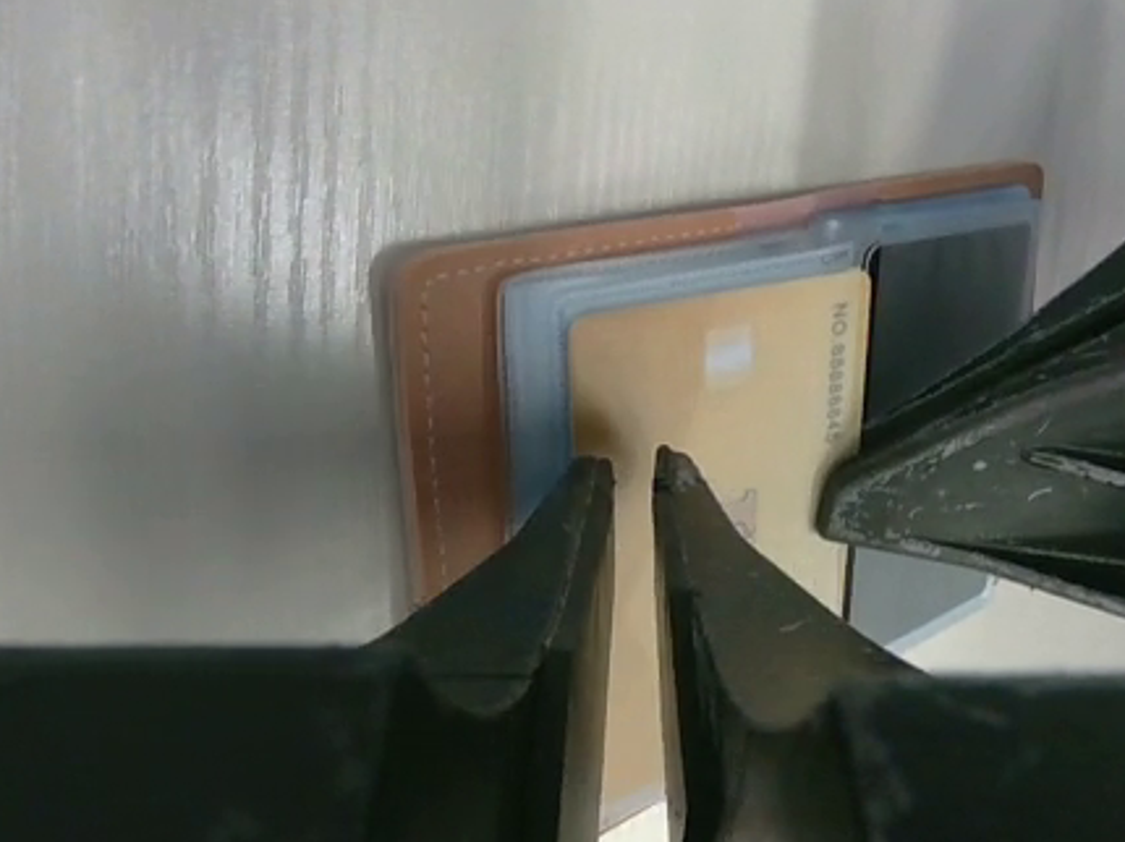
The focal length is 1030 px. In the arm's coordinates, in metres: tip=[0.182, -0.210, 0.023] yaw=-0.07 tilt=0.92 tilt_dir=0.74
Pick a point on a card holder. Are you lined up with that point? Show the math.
Card holder: pixel (430, 398)
Spot straight below the gripper: (575, 455)
Error right in the image ~ -0.026 m
Error up in the image ~ 0.015 m
Image right, in the arm's axes = (cos(yaw), sin(yaw)) = (cos(-0.07), sin(-0.07)) = (0.998, -0.070)
Image up, in the arm's axes = (-sin(yaw), cos(yaw)) = (0.070, 0.998)
Move = error right * image right + error up * image up = -0.026 * (0.998, -0.070) + 0.015 * (0.070, 0.998) = (-0.025, 0.017) m
New position = tip + move = (0.182, -0.210) + (-0.025, 0.017) = (0.157, -0.193) m
Distance to move = sqrt((-0.025)**2 + 0.017**2) = 0.030 m
Lined up (within 0.02 m)? 0.030 >= 0.02, so no
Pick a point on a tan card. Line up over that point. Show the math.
Tan card: pixel (728, 409)
Spot straight below the gripper: (575, 455)
Error right in the image ~ 0.025 m
Error up in the image ~ 0.005 m
Image right, in the arm's axes = (cos(yaw), sin(yaw)) = (cos(-0.07), sin(-0.07)) = (0.998, -0.070)
Image up, in the arm's axes = (-sin(yaw), cos(yaw)) = (0.070, 0.998)
Move = error right * image right + error up * image up = 0.025 * (0.998, -0.070) + 0.005 * (0.070, 0.998) = (0.025, 0.003) m
New position = tip + move = (0.182, -0.210) + (0.025, 0.003) = (0.207, -0.207) m
Distance to move = sqrt(0.025**2 + 0.003**2) = 0.025 m
Lined up already (within 0.02 m)? 0.025 >= 0.02, so no
